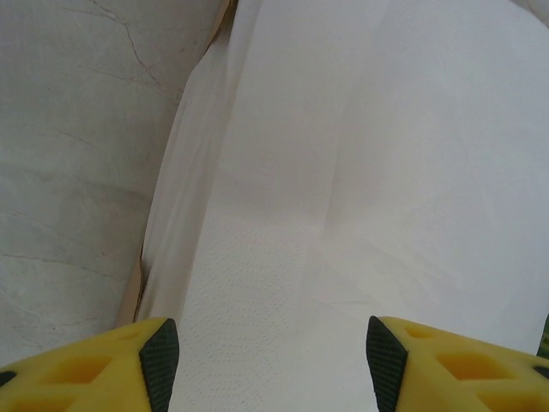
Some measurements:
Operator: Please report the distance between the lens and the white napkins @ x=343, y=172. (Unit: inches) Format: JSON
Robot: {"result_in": 4.6}
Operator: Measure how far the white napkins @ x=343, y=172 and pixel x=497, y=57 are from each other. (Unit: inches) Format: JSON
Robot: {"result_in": 3.4}
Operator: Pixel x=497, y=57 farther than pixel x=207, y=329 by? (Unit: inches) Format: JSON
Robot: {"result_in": 1.3}
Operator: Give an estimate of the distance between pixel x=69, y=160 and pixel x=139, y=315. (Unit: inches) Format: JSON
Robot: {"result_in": 2.9}
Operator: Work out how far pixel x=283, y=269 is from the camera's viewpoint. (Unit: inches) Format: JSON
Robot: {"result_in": 4.4}
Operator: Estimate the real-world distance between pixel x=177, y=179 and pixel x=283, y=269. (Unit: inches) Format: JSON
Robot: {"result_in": 1.8}
